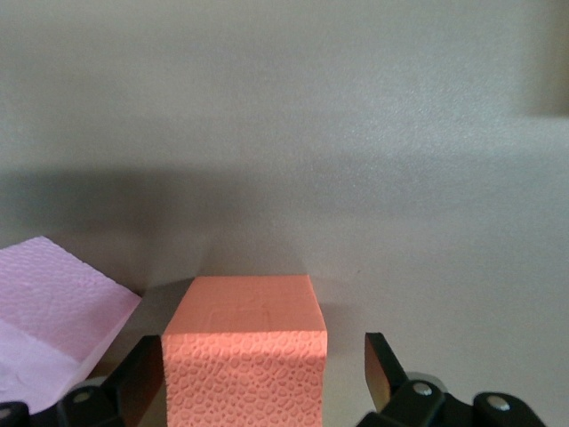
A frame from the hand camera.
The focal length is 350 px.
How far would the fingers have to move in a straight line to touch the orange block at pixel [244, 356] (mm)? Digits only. 41
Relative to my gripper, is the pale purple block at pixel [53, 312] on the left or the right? left
